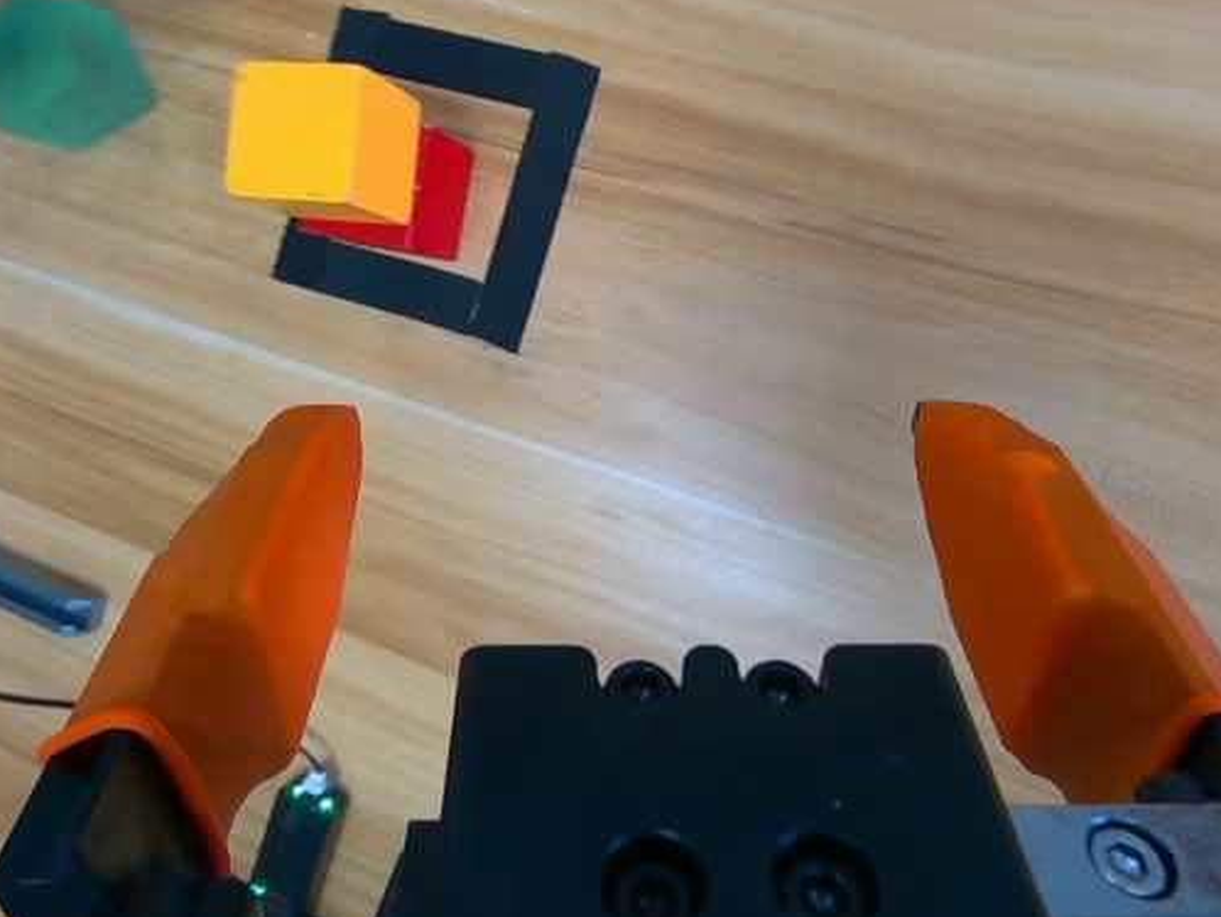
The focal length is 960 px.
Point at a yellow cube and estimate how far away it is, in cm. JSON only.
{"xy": [324, 136], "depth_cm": 26.5}
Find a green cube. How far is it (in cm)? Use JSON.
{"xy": [57, 67], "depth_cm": 33.3}
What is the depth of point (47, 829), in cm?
7.5
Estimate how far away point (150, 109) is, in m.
0.37
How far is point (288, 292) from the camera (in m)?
0.36
